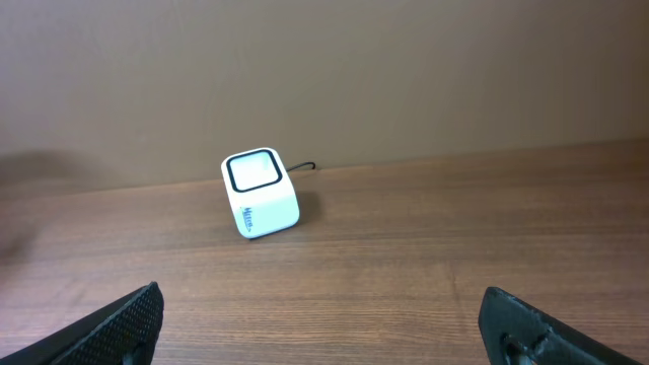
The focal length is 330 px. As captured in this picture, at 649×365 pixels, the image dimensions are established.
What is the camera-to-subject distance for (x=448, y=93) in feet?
1.794

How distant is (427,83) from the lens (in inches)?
21.36

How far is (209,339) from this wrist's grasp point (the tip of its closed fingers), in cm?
27.4

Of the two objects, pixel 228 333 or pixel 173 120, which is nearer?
pixel 228 333

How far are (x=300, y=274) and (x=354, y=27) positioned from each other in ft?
1.253

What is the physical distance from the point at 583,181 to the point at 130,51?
0.750 metres

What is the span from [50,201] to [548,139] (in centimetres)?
100.2

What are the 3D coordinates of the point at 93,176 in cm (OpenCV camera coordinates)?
(-49.4, -1.0, 70.8)

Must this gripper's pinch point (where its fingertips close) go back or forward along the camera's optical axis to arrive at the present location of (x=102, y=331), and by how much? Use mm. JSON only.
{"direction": "back", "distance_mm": 25}

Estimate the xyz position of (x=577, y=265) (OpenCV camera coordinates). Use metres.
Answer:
(0.258, 0.084, 0.327)

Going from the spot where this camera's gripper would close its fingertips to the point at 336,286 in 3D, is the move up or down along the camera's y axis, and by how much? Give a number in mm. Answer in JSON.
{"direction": "down", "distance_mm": 78}

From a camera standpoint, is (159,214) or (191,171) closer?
(159,214)

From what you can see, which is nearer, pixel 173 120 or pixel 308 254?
pixel 308 254

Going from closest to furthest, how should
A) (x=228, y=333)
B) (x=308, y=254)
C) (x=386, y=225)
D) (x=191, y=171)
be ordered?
(x=228, y=333) → (x=308, y=254) → (x=386, y=225) → (x=191, y=171)

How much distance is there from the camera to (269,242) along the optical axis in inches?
17.63

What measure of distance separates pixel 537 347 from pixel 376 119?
20.97 inches

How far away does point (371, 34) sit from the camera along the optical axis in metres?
0.517

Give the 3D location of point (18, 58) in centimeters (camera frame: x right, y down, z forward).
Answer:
(-55.9, -22.8, 60.3)

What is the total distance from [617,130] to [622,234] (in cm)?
28.7

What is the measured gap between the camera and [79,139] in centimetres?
66.9

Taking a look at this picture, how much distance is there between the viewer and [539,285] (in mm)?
312

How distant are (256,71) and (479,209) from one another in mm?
415

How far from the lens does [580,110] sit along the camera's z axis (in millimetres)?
534

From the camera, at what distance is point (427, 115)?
56.7 centimetres

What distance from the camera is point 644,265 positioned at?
31.5cm

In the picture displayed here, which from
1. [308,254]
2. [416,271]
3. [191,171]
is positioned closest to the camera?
[416,271]

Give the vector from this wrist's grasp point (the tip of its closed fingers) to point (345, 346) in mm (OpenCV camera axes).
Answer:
(21, 110, 193)
